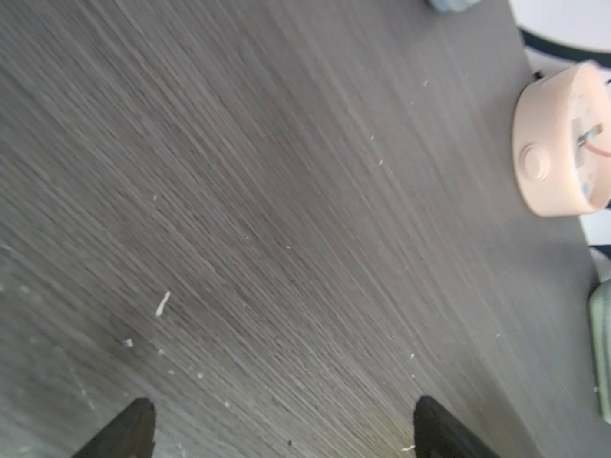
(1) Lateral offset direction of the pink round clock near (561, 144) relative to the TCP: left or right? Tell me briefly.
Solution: Should be right.
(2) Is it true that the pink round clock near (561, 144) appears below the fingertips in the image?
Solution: No.
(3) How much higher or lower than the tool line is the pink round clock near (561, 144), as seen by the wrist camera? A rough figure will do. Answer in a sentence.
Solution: Nudge it 57 mm up.
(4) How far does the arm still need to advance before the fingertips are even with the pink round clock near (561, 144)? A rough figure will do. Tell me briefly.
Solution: 187 mm along the approach axis.
